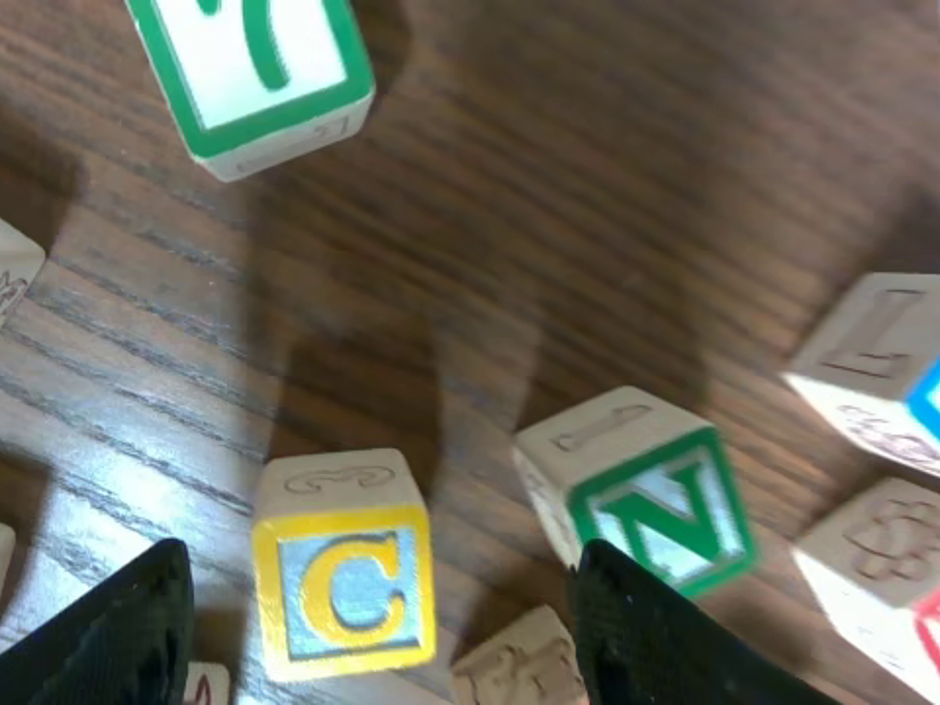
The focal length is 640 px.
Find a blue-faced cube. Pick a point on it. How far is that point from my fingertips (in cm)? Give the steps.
Where the fingertips would meet: at (370, 578), depth ≈ 9.5 cm
Blue-faced cube: at (895, 363), depth ≈ 11.7 cm
Ahead = object depth - fingertip depth = 11.7 - 9.5 = 2.2 cm
Right of the fingertips ≈ 9.7 cm
Down from the fingertips ≈ -3.2 cm
Total distance = √(ahead² + right² + down²) = √(2.2² + 9.7² + (-3.2)²) = 10.4 cm
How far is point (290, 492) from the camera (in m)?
0.113
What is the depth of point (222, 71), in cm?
9.1
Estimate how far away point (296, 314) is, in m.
0.128
